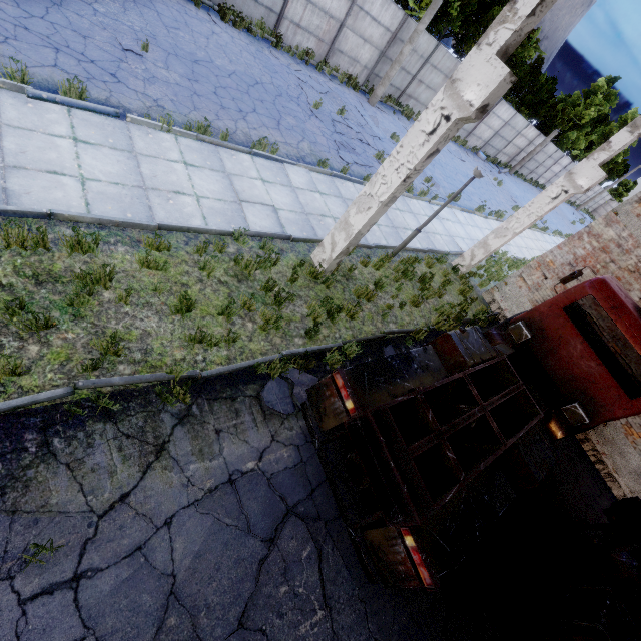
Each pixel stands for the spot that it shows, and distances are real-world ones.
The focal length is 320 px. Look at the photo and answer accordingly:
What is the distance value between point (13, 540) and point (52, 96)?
288 inches

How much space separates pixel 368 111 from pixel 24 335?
1825 centimetres

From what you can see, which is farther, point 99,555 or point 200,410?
point 200,410

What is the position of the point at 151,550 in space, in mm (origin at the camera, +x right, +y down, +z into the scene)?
(-1916, 2610, 3639)

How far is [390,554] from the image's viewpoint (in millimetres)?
4133

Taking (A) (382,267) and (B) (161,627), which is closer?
(B) (161,627)

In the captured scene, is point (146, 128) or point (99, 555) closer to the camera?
point (99, 555)

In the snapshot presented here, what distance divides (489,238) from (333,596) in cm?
1126

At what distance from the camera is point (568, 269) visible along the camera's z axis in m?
10.3

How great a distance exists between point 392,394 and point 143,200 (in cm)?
575

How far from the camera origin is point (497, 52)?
450cm

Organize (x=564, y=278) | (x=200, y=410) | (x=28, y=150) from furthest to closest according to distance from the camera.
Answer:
(x=564, y=278) → (x=28, y=150) → (x=200, y=410)

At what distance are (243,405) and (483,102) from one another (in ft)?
19.1

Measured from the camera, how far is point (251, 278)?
656cm

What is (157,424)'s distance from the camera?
4.32 meters

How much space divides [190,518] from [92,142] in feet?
22.5

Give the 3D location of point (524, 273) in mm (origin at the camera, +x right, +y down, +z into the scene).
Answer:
(7179, -1640, 11289)

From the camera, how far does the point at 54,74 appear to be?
21.5 feet

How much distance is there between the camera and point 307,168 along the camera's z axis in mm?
10109

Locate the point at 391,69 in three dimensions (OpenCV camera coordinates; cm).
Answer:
(365, -1298, 1658)

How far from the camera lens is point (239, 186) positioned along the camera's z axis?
786 centimetres

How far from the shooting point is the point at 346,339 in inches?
281

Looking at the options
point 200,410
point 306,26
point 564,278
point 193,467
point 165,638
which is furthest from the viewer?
point 306,26
